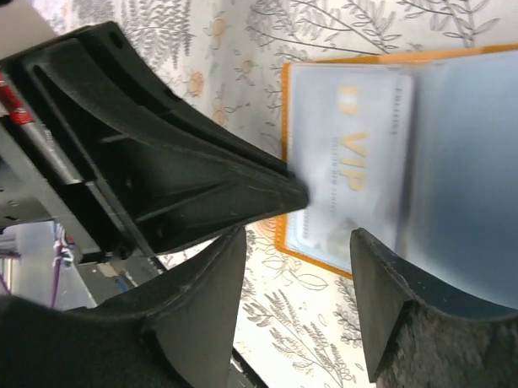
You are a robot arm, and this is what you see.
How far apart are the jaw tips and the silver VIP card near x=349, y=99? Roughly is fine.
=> 6cm
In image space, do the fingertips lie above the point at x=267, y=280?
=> yes
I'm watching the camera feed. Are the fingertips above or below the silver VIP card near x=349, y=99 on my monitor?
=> below
